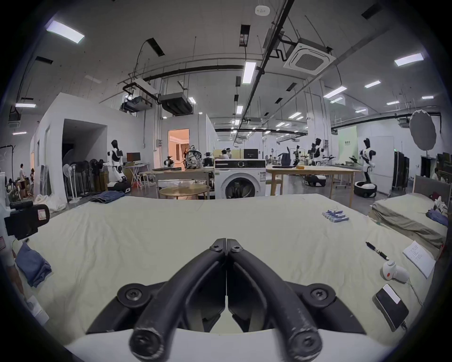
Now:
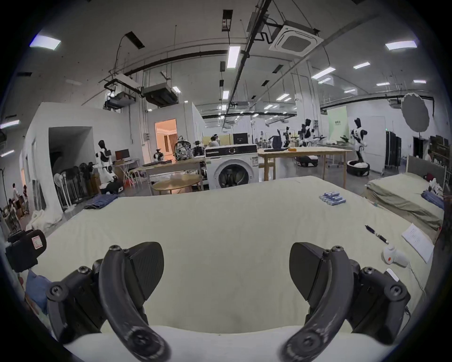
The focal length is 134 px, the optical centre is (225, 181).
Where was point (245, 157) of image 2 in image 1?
[253, 172]
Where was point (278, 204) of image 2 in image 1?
[280, 217]
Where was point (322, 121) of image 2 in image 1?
[332, 141]
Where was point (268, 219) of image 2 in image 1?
[269, 230]
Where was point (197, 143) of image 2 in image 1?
[208, 154]
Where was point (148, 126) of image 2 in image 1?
[161, 133]
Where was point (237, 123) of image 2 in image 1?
[249, 139]
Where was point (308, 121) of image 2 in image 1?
[318, 140]
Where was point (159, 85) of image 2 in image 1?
[176, 94]
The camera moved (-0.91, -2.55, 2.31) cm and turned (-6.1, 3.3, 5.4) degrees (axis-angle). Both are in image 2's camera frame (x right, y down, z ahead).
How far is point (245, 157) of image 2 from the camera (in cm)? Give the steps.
Same point in image 1: (253, 172)
Lens distortion: small
Corrected for the turn = (253, 172) rotated by (6.1, -3.3, -5.4) degrees = (244, 155)
Parallax in y = 155 - 157 = -2 px, too small to triangulate
Depth by eye ≈ 147.1 cm
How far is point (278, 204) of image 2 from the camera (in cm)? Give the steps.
Same point in image 1: (280, 217)
Lens distortion: small
Corrected for the turn = (280, 217) rotated by (6.1, -3.3, -5.4) degrees = (273, 197)
Parallax in y = 197 - 204 = -7 px, too small to triangulate
Depth by eye ≈ 65.5 cm
